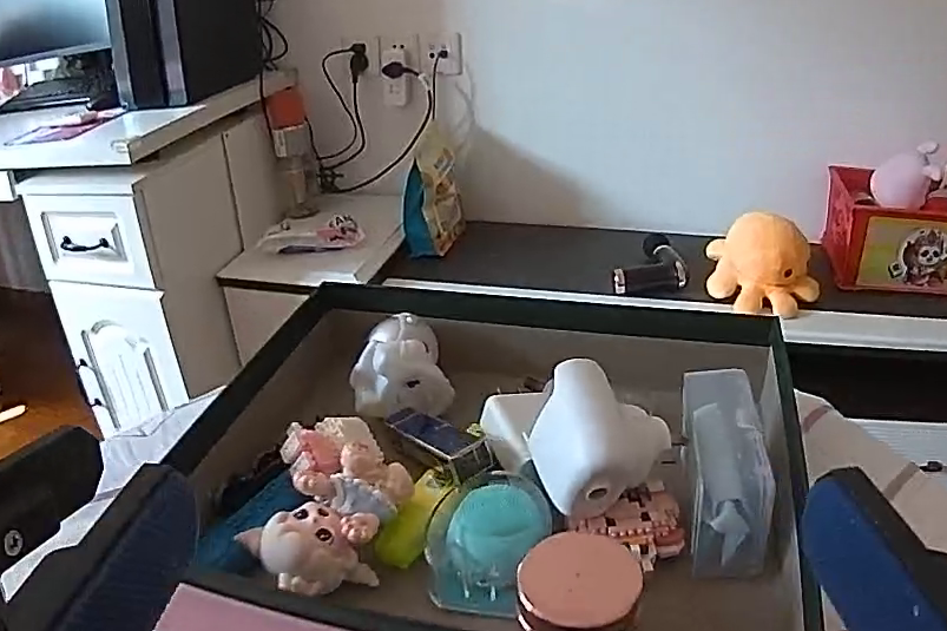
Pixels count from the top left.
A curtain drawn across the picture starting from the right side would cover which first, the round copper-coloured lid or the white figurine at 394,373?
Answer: the round copper-coloured lid
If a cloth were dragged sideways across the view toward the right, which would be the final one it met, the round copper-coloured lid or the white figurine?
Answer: the round copper-coloured lid
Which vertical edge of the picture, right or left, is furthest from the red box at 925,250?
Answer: left
